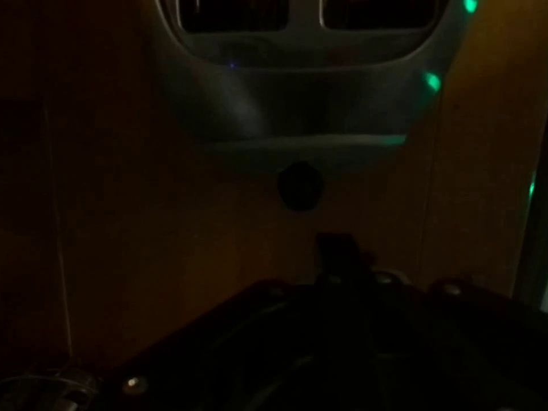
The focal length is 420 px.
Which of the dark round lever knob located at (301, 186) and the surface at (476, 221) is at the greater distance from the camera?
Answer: the surface at (476, 221)
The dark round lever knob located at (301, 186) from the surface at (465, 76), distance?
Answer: 20.7 cm
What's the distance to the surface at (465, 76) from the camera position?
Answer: 32.0 cm
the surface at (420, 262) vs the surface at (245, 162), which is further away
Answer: the surface at (420, 262)
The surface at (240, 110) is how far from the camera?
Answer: 15.6 cm
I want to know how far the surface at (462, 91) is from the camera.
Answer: 32.3 cm
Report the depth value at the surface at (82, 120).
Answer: 32.8 cm
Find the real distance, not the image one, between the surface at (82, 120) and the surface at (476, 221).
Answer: 32.8 cm
